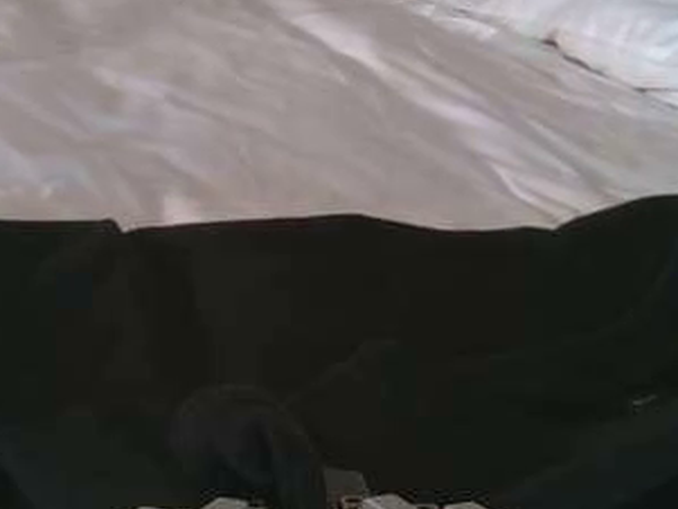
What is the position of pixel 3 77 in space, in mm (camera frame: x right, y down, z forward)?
(-241, -127, 622)

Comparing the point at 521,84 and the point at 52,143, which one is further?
the point at 521,84

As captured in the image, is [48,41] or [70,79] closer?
[70,79]

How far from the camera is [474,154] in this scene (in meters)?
0.739

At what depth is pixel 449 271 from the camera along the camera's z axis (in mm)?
452

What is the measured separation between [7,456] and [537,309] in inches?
10.53

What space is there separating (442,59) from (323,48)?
13.0 centimetres

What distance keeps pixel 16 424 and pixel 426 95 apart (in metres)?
0.626

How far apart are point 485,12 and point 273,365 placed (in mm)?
1153

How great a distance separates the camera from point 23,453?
26.2 centimetres

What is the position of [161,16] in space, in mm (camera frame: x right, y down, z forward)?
(-199, -265, 987)

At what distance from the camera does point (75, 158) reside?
53.5cm

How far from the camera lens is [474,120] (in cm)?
80.3

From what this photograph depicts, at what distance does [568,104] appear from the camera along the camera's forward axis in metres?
0.942

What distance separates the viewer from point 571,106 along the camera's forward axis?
931 millimetres

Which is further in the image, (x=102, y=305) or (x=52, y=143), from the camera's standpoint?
(x=52, y=143)

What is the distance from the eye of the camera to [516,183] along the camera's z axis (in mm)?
700

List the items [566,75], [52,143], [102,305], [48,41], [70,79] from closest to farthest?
1. [102,305]
2. [52,143]
3. [70,79]
4. [48,41]
5. [566,75]

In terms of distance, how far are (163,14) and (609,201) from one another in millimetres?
545

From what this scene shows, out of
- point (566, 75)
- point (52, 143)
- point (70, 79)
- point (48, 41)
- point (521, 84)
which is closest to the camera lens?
point (52, 143)

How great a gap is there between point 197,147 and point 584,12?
0.770m

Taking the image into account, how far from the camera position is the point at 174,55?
0.817 meters

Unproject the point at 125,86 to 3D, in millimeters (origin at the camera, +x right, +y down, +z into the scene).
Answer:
(-169, -133, 695)
